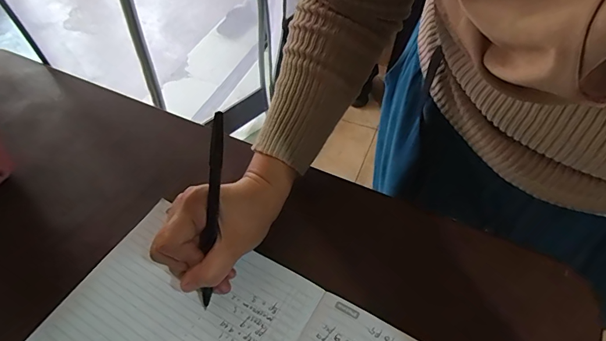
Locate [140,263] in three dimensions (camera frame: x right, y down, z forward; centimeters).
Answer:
(-13.8, 7.9, 33.7)

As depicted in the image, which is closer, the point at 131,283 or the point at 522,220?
the point at 131,283

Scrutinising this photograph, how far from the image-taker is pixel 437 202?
478 mm

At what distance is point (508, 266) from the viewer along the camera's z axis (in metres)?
0.343

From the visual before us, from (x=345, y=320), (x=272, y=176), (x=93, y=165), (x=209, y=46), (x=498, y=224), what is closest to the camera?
(x=345, y=320)

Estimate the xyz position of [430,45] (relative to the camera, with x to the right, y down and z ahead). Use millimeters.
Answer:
(127, -125, 397)

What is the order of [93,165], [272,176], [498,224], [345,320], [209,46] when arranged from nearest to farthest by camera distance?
[345,320] < [272,176] < [93,165] < [498,224] < [209,46]

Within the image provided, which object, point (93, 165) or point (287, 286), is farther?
point (93, 165)

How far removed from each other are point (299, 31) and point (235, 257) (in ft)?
0.655

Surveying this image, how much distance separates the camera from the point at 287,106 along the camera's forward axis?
343 millimetres

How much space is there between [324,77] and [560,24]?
0.718ft

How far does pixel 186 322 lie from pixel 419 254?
8.17 inches

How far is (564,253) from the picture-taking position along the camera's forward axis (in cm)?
43.3

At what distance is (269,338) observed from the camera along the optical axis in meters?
0.300

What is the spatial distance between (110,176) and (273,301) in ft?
0.689

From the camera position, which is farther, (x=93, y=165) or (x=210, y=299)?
(x=93, y=165)

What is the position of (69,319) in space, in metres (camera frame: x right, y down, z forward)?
(-0.181, 0.115, 0.308)

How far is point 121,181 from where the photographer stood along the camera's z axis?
1.300 ft

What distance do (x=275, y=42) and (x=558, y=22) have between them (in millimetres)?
1452

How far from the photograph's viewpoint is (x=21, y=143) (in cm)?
41.1

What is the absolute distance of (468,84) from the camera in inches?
12.04

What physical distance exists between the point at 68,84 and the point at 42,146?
10.7 centimetres

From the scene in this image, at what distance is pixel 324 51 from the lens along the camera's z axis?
1.112 ft
